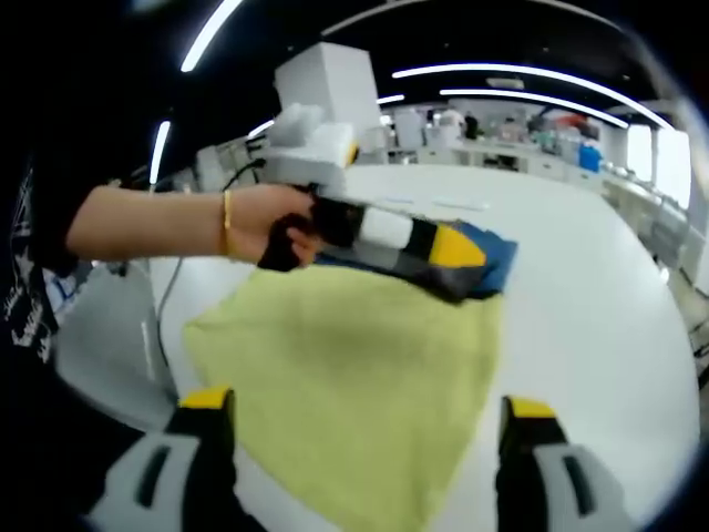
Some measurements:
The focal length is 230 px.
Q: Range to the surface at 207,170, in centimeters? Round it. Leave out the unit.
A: 431
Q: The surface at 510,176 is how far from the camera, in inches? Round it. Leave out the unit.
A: 25
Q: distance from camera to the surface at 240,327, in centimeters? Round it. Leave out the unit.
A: 25
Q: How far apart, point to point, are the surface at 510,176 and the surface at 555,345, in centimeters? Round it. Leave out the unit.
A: 75
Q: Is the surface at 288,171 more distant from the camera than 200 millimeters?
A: No
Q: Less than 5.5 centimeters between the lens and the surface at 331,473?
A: No
